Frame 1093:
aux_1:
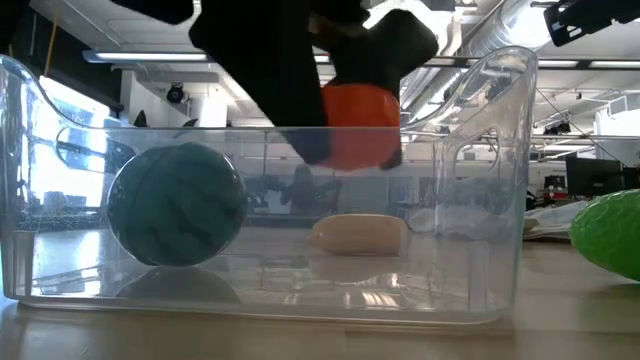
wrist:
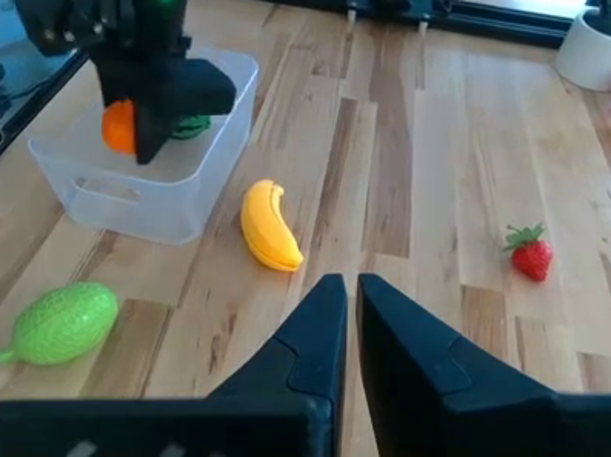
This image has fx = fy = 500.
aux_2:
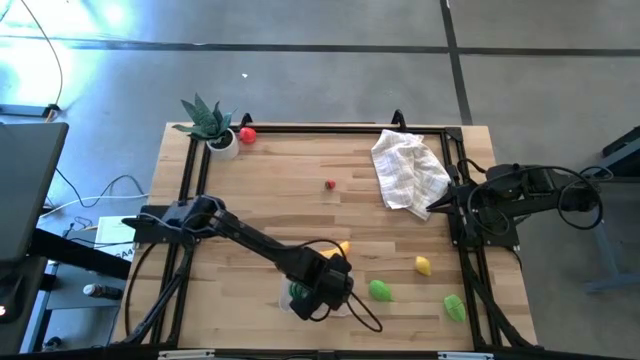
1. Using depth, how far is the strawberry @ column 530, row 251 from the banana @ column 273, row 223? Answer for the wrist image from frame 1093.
22.4 cm.
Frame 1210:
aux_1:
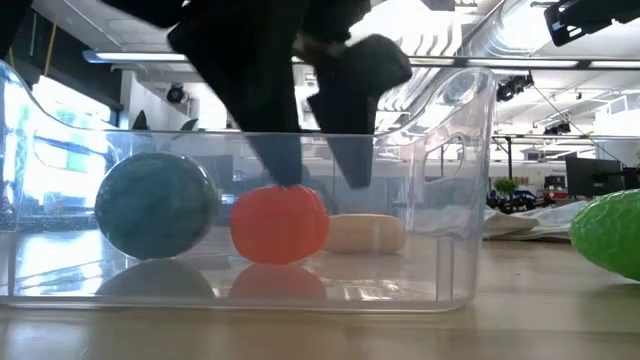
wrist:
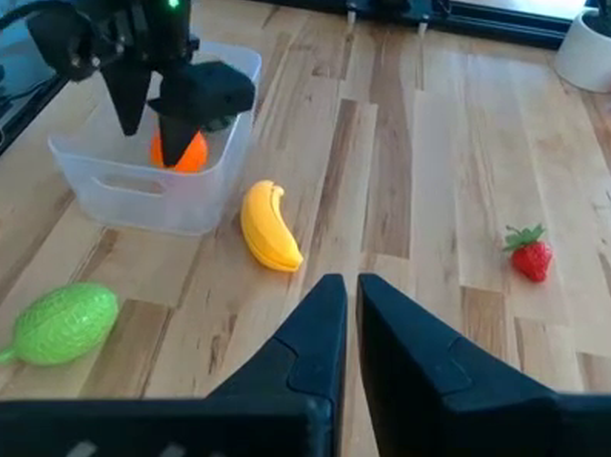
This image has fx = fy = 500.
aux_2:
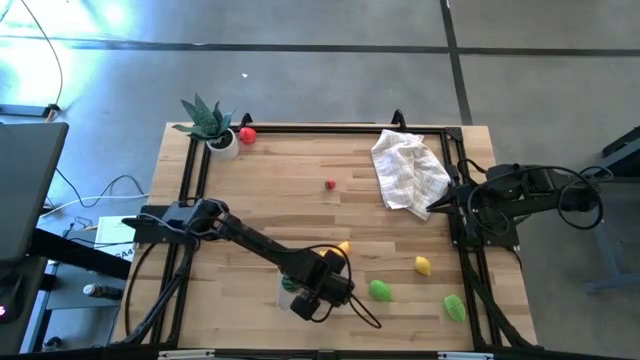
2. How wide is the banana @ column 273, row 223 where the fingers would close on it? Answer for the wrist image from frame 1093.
3.6 cm.
